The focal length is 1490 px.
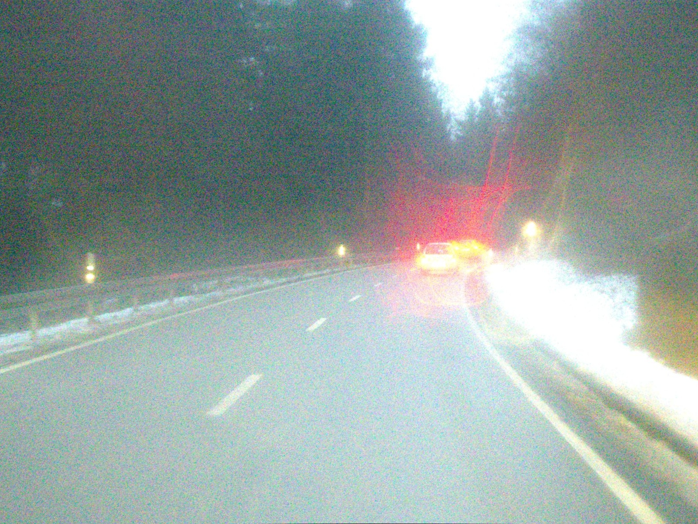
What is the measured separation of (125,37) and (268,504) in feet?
112

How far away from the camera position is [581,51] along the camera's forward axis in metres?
62.2

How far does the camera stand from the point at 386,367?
18.5 m

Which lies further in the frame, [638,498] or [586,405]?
[586,405]

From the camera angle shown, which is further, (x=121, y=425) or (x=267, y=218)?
(x=267, y=218)

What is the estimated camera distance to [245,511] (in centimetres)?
875

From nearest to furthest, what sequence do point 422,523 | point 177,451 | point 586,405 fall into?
point 422,523 < point 177,451 < point 586,405

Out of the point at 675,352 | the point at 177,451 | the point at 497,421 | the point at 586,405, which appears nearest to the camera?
the point at 177,451

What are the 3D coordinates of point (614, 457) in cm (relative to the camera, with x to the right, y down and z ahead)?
(193, 141, 1084)

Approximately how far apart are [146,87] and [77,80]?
3.84m

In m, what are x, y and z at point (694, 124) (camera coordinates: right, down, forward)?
(7.47, -2.95, 32.22)

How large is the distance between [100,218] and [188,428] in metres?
34.1

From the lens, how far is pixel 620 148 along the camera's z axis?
43.4 metres

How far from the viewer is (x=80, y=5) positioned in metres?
42.5

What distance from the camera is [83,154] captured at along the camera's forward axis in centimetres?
4490

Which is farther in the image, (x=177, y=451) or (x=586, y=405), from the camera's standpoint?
(x=586, y=405)

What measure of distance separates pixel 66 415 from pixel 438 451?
387cm

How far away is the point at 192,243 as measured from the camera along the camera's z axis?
61.6 m

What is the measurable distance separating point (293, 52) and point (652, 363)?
64.3 metres

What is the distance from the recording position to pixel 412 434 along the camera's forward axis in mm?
12242

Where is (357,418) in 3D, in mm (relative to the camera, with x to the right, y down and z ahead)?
(73, 1369, 13179)

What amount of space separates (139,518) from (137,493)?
77cm

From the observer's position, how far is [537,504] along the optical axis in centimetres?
896
